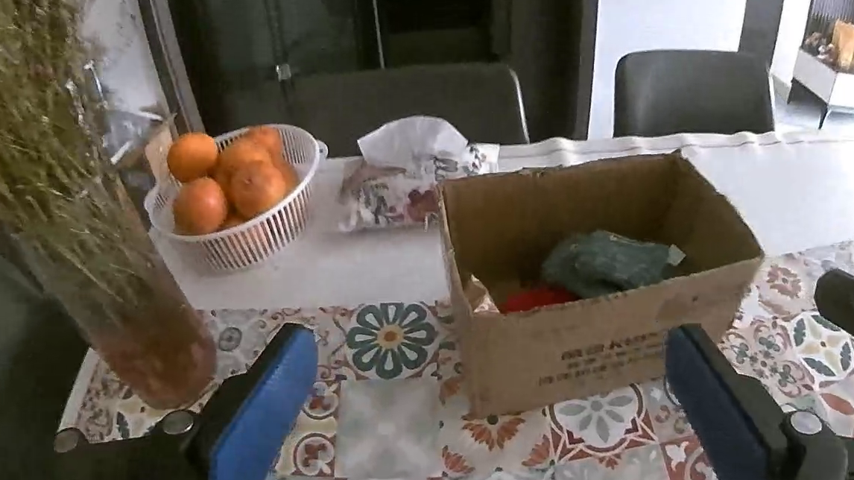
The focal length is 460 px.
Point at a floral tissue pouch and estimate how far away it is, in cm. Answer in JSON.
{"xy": [411, 154], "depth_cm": 55.8}
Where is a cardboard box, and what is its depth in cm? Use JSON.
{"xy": [502, 221], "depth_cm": 41.4}
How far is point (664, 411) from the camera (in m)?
0.359
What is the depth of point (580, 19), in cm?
140.1
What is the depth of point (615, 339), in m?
0.314
